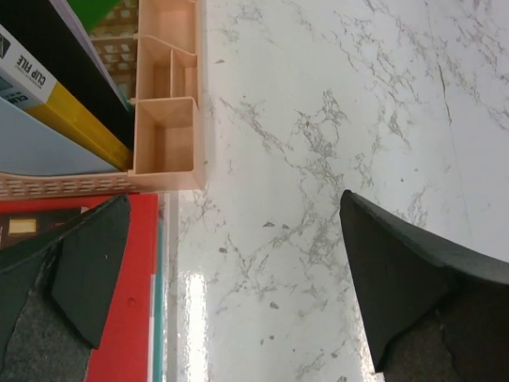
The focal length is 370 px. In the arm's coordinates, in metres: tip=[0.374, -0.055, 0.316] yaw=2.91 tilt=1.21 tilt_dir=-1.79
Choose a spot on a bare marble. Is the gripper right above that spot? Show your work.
Bare marble: pixel (351, 71)
Spot straight below the gripper: (248, 255)
Gap right in the picture ~ 0.143 m
Gap up in the picture ~ 0.236 m
Picture right, in the arm's axes = (cos(yaw), sin(yaw)) = (cos(2.91), sin(2.91)) = (-0.973, 0.230)
Picture up, in the arm's axes = (-sin(yaw), cos(yaw)) = (-0.230, -0.973)
Move = gap right * picture right + gap up * picture up = 0.143 * (-0.973, 0.230) + 0.236 * (-0.230, -0.973) = (-0.193, -0.197) m
New position = tip + move = (0.374, -0.055) + (-0.193, -0.197) = (0.181, -0.252) m
Distance to move = sqrt((-0.193)**2 + (-0.197)**2) = 0.276 m
Lined up (within 0.02 m)? 0.276 >= 0.02, so no
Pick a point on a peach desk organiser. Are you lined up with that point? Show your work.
Peach desk organiser: pixel (147, 42)
Spot straight below the gripper: (248, 255)
Gap right in the picture ~ -0.112 m
Gap up in the picture ~ 0.234 m
Picture right, in the arm's axes = (cos(yaw), sin(yaw)) = (cos(2.91), sin(2.91)) = (-0.973, 0.230)
Picture up, in the arm's axes = (-sin(yaw), cos(yaw)) = (-0.230, -0.973)
Move = gap right * picture right + gap up * picture up = -0.112 * (-0.973, 0.230) + 0.234 * (-0.230, -0.973) = (0.055, -0.253) m
New position = tip + move = (0.374, -0.055) + (0.055, -0.253) = (0.429, -0.308) m
Distance to move = sqrt(0.055**2 + (-0.253)**2) = 0.259 m
Lined up (within 0.02 m)? 0.259 >= 0.02, so no
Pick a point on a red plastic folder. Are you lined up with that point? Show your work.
Red plastic folder: pixel (120, 360)
Spot straight below the gripper: (248, 255)
Gap right in the picture ~ -0.131 m
Gap up in the picture ~ -0.107 m
Picture right, in the arm's axes = (cos(yaw), sin(yaw)) = (cos(2.91), sin(2.91)) = (-0.973, 0.230)
Picture up, in the arm's axes = (-sin(yaw), cos(yaw)) = (-0.230, -0.973)
Move = gap right * picture right + gap up * picture up = -0.131 * (-0.973, 0.230) + (-0.107) * (-0.230, -0.973) = (0.152, 0.074) m
New position = tip + move = (0.374, -0.055) + (0.152, 0.074) = (0.526, 0.019) m
Distance to move = sqrt(0.152**2 + 0.074**2) = 0.169 m
Lined up (within 0.02 m)? 0.169 >= 0.02, so no
